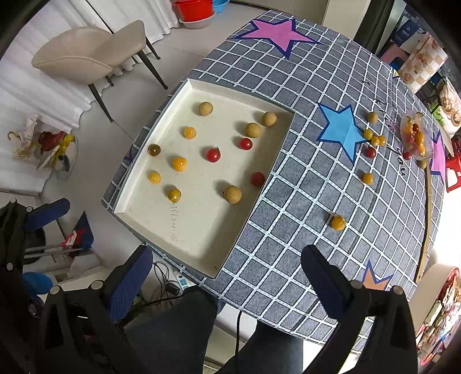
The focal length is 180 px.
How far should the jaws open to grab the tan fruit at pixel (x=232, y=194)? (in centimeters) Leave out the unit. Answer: 2.5
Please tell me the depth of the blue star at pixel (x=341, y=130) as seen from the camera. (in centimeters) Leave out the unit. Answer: 26.8
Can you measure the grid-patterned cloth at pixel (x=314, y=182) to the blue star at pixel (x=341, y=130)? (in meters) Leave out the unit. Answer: 0.127
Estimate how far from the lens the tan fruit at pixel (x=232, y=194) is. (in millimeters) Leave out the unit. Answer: 254
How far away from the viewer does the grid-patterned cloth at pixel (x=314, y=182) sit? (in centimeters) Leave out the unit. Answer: 26.6
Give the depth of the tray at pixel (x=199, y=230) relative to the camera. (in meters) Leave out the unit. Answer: 0.275
